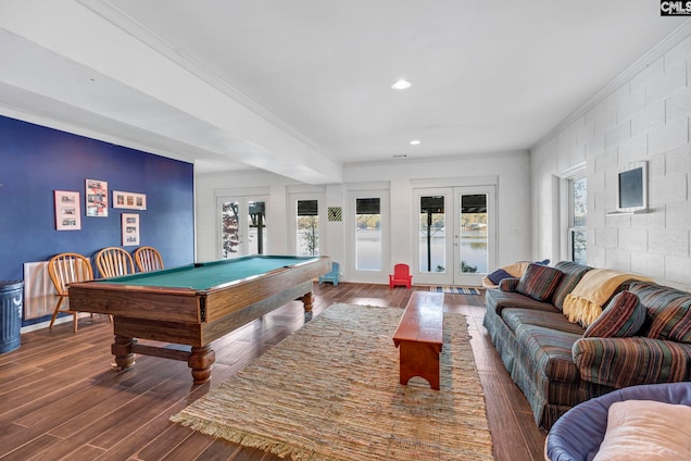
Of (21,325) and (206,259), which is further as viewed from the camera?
(206,259)

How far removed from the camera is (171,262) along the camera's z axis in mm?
5794

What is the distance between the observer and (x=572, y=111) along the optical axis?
383cm

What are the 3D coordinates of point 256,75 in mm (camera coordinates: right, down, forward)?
(-822, -1434, 2853)

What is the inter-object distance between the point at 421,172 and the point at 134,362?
5.61m

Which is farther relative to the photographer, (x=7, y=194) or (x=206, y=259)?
(x=206, y=259)

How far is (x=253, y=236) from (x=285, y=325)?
4057mm

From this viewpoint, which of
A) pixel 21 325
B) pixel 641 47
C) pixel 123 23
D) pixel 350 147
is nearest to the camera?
pixel 123 23

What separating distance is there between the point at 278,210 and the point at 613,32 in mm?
6271

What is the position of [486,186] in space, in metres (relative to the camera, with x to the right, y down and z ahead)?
(2.82, -0.88, 6.17)

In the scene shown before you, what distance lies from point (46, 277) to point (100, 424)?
294 cm

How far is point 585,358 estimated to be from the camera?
176cm

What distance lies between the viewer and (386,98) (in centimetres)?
339

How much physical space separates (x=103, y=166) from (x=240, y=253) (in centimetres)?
356

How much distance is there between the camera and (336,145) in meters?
5.36

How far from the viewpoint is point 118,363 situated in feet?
9.08

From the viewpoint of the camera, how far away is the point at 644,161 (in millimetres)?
2608

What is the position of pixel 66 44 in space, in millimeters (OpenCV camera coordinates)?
(-1591, -1063, 1757)

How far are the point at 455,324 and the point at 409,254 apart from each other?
107 inches

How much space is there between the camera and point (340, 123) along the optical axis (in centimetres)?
423

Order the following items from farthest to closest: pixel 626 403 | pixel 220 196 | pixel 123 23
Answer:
pixel 220 196, pixel 123 23, pixel 626 403

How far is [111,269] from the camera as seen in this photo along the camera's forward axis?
4497 millimetres

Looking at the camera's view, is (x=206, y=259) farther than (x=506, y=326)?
Yes
